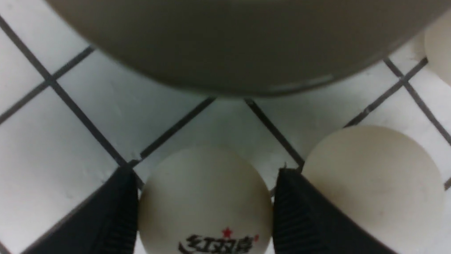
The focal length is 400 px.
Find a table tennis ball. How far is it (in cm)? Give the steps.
Position in the image: (205, 203)
Endpoints: (139, 200), (270, 200)
Apparent size = 270 - 139 = 131 px
True size ≈ 3.6 cm
Depth = focal length · true size / apparent size = 400 · 3.6 / 131 = 11.0 cm
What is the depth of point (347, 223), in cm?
8.5
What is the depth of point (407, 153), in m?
0.111
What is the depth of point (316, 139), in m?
0.140
